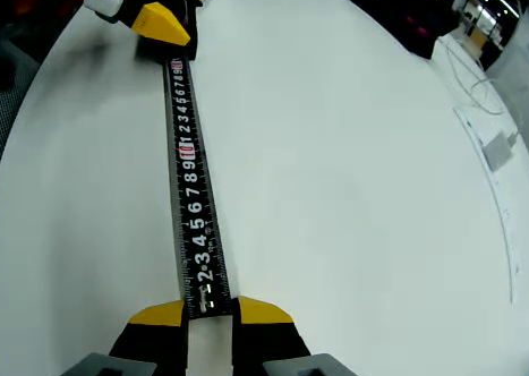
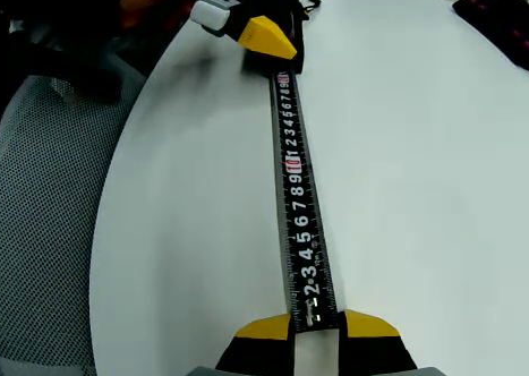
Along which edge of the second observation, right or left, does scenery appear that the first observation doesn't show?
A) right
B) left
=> B)
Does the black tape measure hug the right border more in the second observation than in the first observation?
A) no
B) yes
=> B)
